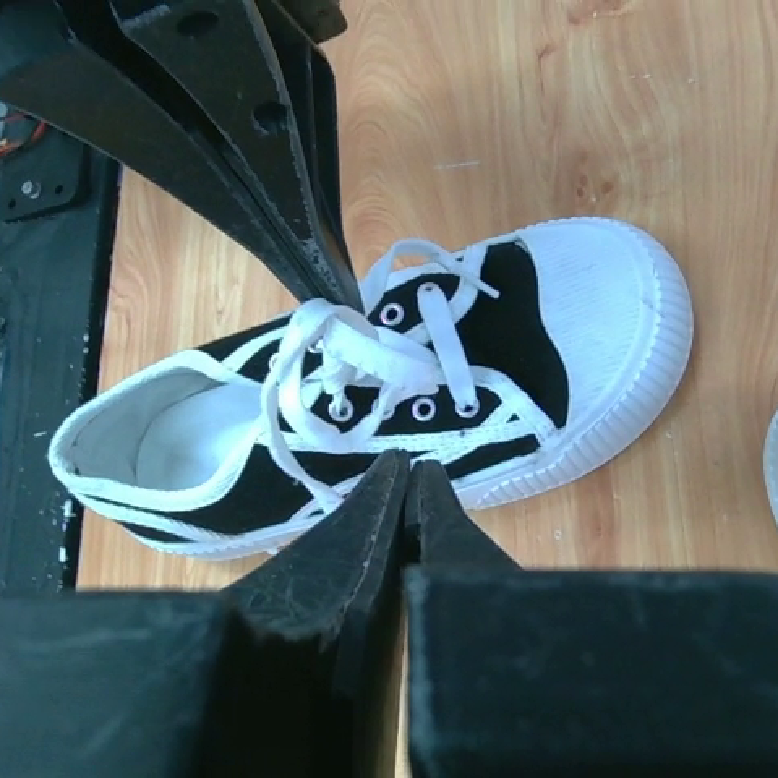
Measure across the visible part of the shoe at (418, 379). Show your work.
Real span ≈ 23.7 cm
Edge pixels: (49, 453), (691, 325)
Span in the image = √((691 − 49)² + (453 − 325)²) = 655 px
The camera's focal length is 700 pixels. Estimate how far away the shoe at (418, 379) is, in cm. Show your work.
Distance = focal length × real span / span in the image = 700 × 23.7 / 655 = 25.3 cm
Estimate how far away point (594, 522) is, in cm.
26.5
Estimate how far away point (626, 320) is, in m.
0.24
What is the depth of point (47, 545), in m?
0.37
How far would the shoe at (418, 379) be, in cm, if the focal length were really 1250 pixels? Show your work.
Distance = focal length × real span / span in the image = 1250 × 23.7 / 655 = 45.2 cm
